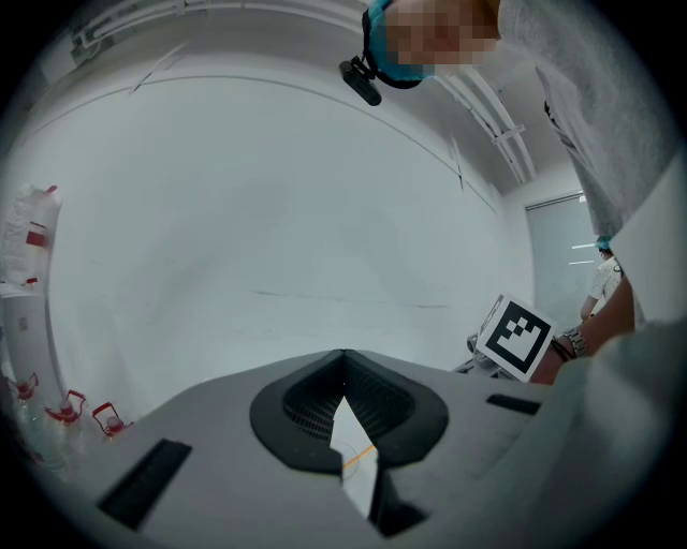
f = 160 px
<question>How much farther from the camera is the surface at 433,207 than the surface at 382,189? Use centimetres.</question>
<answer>14.7 cm</answer>
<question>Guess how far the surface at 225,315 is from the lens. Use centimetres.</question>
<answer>44.9 cm</answer>
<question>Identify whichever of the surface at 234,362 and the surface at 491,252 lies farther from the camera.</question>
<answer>the surface at 491,252</answer>
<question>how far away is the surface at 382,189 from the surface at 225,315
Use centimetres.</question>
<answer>83.6 cm</answer>
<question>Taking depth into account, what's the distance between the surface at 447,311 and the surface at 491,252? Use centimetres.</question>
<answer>94.6 cm</answer>
